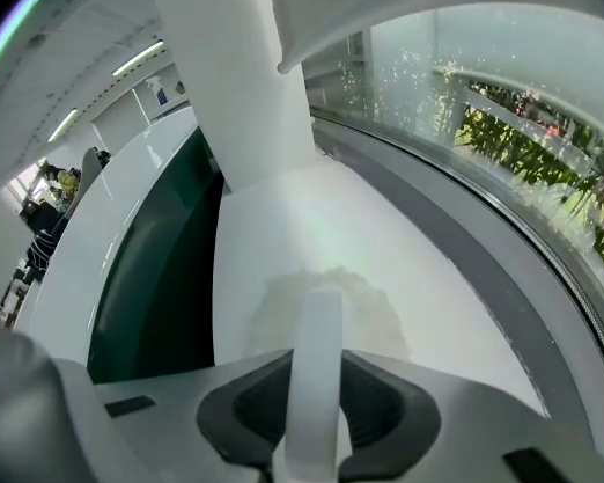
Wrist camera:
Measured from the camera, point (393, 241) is 0.16 m away.
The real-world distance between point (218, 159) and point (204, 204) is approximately 0.11 m.
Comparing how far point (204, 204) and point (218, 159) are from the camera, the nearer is point (218, 159).
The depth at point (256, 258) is 0.20 m.
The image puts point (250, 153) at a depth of 0.29 m.
